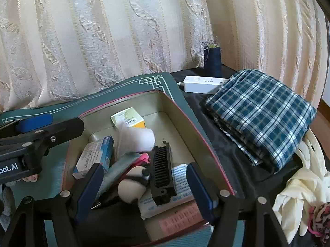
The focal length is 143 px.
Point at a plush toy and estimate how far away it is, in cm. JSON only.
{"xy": [131, 188], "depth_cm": 14.7}
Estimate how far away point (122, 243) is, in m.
0.112
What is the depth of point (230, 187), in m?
0.101
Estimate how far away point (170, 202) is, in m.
0.137
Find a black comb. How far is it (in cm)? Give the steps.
Position in the image: (162, 173)
Opposite edges: (149, 175), (172, 172)
Apparent size = √((172 - 149)² + (175 - 172)²) = 23 px
Physical size ≈ 2.7 cm
Distance from the camera = focal length · physical size / apparent size = 143 · 2.7 / 23 = 16.8 cm
